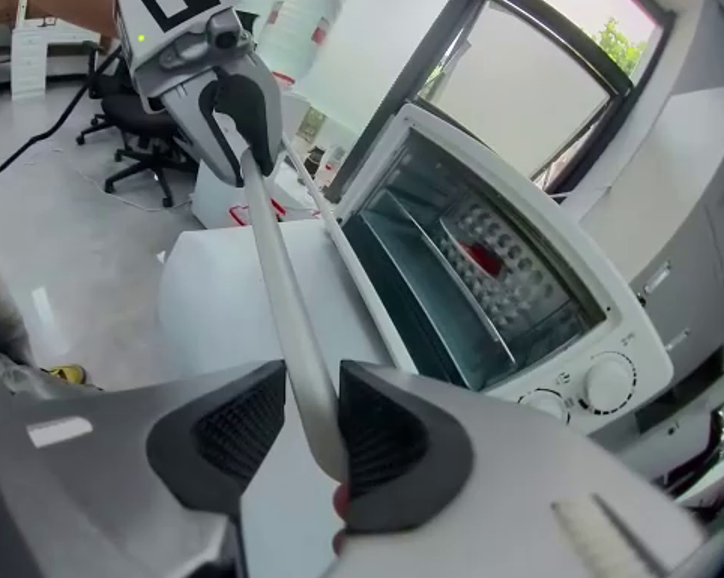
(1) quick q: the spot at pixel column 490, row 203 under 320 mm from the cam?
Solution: no
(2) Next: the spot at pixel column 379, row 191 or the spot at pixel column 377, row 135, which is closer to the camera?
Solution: spot at pixel column 379, row 191
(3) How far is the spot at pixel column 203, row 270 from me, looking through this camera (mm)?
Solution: 228
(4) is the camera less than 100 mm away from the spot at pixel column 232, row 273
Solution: no
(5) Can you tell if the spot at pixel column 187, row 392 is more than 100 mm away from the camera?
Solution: no
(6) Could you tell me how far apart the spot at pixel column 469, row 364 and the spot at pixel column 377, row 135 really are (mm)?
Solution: 1132
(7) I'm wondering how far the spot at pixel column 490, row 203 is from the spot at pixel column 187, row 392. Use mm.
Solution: 507
